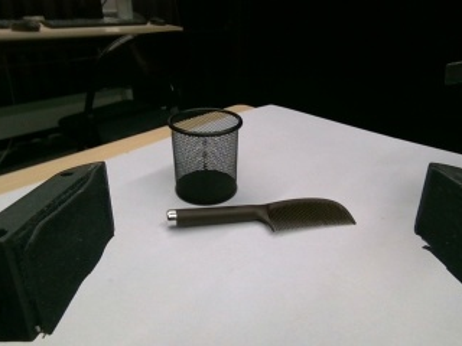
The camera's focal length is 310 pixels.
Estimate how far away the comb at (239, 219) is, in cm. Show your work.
True size: about 21.1 cm
Edge pixels: (174, 225), (348, 210)
Apparent size = sqrt((348 - 174)^2 + (225 - 210)^2) = 175 px
Distance = focal length * true size / apparent size = 310 * 21.1 / 175 = 37.4 cm
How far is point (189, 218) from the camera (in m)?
0.35
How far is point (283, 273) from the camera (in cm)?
30.0
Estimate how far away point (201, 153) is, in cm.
35.8
